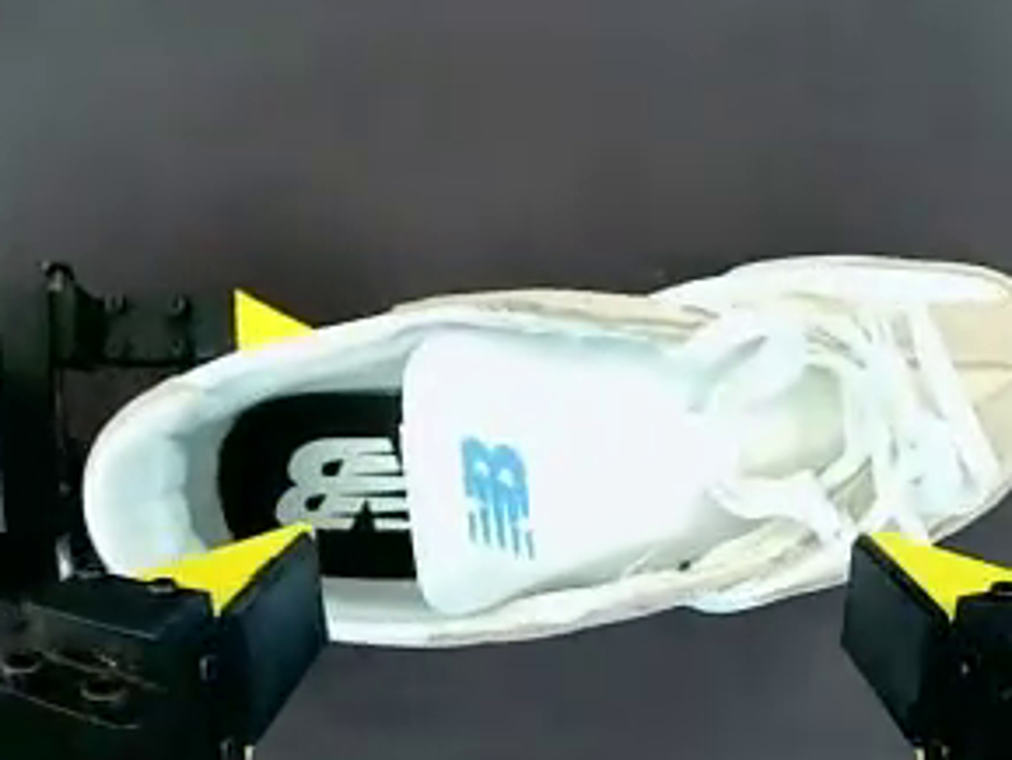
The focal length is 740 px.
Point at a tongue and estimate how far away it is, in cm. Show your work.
Location: (562, 460)
Opposite edges: (621, 344), (621, 572)
Size in pixels = 572 - 344 = 228 px
Physical size ≈ 5.1 cm
Depth = focal length × physical size / size in pixels = 740 × 5.1 / 228 = 16.6 cm
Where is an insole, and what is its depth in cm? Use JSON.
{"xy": [313, 460], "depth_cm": 20.9}
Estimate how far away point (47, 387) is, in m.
0.167
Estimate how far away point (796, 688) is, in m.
0.235
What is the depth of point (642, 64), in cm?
27.8
